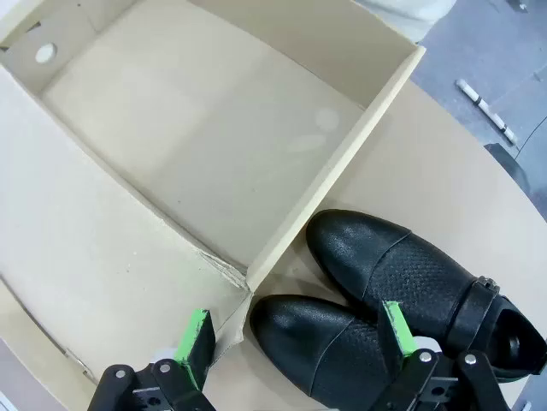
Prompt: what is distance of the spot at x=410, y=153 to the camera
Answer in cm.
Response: around 26.9 centimetres

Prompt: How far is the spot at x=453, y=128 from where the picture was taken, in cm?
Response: around 27.3 centimetres

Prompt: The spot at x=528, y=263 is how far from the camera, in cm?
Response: around 24.9 centimetres

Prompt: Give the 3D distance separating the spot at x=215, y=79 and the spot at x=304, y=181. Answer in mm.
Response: around 129 millimetres

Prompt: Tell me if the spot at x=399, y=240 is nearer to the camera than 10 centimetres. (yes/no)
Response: no

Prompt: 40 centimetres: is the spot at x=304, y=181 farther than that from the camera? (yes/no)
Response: no

